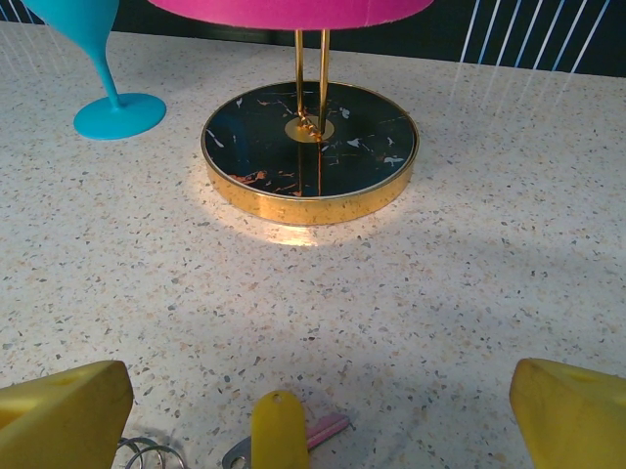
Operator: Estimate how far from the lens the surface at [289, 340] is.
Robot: about 18.6 cm
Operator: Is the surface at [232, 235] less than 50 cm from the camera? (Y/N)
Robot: Y
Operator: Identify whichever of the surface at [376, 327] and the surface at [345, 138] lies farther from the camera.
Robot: the surface at [345, 138]
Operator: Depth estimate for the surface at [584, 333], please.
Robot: about 18.9 cm
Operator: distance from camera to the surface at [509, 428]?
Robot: about 15.9 cm
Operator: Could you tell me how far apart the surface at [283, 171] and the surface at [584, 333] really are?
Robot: about 18.7 cm
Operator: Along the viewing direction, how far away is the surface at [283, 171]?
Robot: about 24.3 cm
